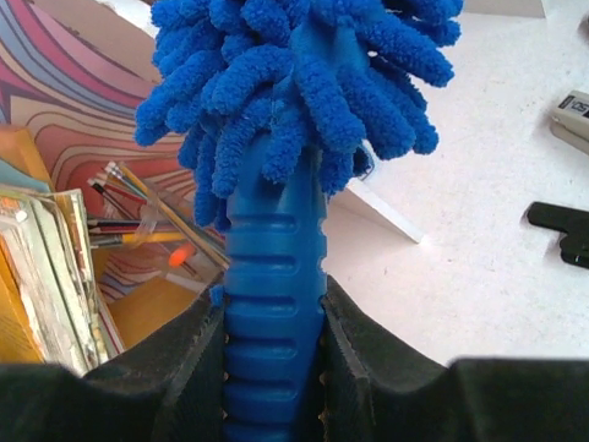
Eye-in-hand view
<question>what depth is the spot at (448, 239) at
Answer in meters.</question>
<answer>0.441m.</answer>
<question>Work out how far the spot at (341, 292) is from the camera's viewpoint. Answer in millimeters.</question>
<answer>128mm.</answer>
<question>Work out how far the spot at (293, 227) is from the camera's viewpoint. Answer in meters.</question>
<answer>0.108m.</answer>
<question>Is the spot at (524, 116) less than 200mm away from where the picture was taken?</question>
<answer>No.</answer>
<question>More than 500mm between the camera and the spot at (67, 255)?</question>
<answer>No.</answer>
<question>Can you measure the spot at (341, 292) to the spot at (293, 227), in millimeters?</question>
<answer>29mm.</answer>
